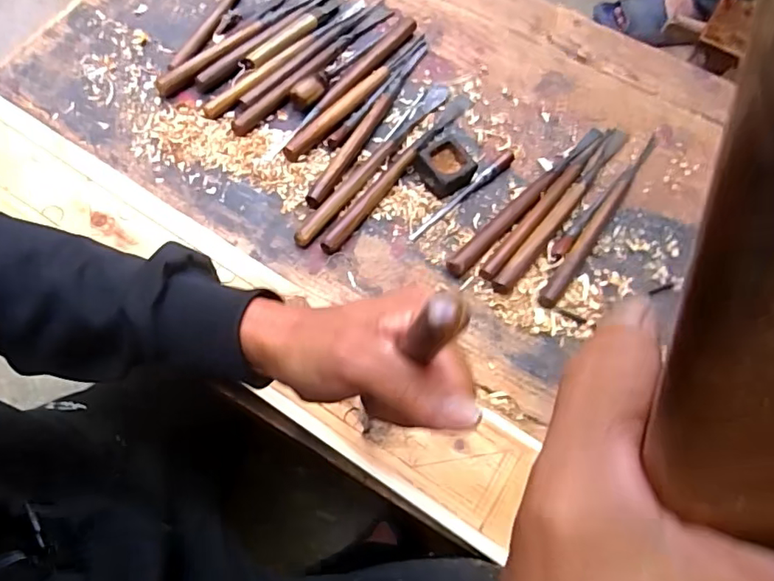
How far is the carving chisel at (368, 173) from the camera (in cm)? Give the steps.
Edge pixels: (443, 86), (296, 245)
Physical span ≈ 22.5 cm
Span in pixels = √((443 − 296)² + (245 − 86)²) = 217 px
Focal length ≈ 550 px
Depth = focal length × physical span ÷ span in pixels = 550 × 22.5 ÷ 217 = 57.0 cm
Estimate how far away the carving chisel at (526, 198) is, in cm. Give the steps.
Edge pixels: (448, 275), (600, 131)
Physical span ≈ 21.2 cm
Span in pixels = √((600 − 448)² + (275 − 131)²) = 209 px
Depth = focal length × physical span ÷ span in pixels = 550 × 21.2 ÷ 209 = 55.8 cm
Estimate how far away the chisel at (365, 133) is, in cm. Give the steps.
Edge pixels: (424, 40), (309, 207)
Physical span ≈ 21.8 cm
Span in pixels = √((424 − 309)² + (207 − 40)²) = 203 px
Depth = focal length × physical span ÷ span in pixels = 550 × 21.8 ÷ 203 = 59.1 cm
